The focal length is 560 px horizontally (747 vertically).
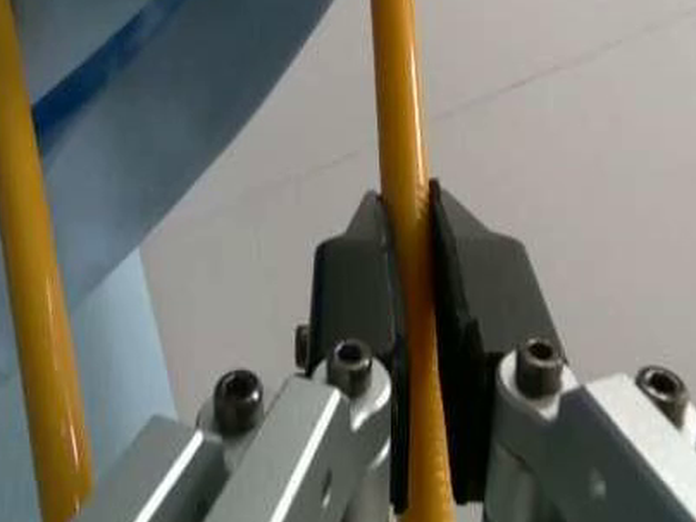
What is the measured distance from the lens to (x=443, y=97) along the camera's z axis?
24.78 inches

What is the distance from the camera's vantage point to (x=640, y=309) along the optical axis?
1.962 feet

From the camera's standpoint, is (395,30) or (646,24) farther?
(646,24)

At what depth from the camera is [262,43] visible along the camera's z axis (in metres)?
0.17

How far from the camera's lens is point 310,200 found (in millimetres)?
661

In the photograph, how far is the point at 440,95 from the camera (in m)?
0.63

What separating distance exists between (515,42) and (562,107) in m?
0.08

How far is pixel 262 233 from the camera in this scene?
0.65 metres

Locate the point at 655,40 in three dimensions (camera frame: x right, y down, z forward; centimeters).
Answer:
(36.9, -19.8, 65.6)

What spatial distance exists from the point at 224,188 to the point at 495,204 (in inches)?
12.17

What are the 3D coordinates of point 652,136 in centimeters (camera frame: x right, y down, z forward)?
(35.1, -10.7, 63.4)

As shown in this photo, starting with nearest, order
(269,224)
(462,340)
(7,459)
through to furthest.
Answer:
1. (462,340)
2. (7,459)
3. (269,224)

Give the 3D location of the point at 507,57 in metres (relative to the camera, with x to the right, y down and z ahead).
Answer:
(0.186, -0.178, 0.643)

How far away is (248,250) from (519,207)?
0.30 meters

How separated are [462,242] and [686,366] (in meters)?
0.59

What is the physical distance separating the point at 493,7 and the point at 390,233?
59.7 cm

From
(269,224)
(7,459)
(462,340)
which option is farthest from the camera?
(269,224)

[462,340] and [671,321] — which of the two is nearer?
[462,340]

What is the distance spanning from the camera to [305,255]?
64.9 centimetres

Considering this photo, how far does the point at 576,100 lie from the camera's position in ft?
2.09

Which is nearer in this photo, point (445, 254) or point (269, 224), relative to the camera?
point (445, 254)

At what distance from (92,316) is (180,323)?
112 millimetres

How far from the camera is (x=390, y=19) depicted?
0.445ft
